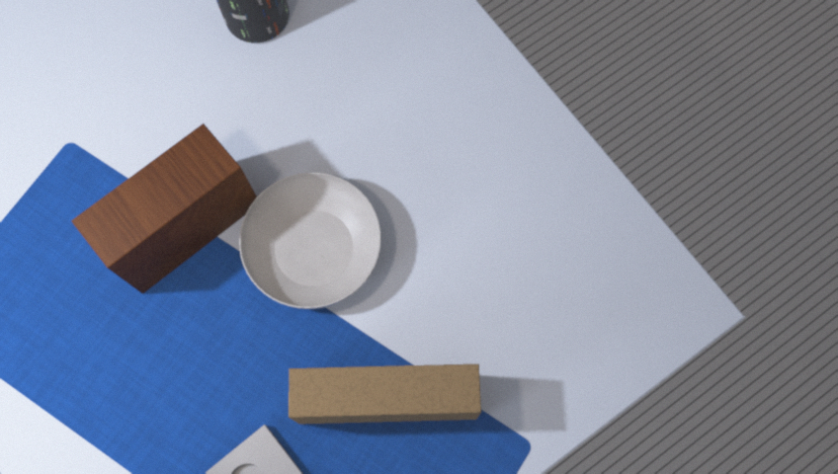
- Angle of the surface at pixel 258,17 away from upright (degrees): 0
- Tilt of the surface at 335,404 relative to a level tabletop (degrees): 0
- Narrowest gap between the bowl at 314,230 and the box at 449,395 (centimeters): 6.5
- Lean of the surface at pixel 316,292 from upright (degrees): 63
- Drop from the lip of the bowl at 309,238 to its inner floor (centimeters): 3.4
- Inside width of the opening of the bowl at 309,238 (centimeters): 14.1
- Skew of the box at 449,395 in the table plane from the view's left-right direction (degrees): 1
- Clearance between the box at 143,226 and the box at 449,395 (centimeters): 17.6
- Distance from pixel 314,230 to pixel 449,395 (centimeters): 24.0
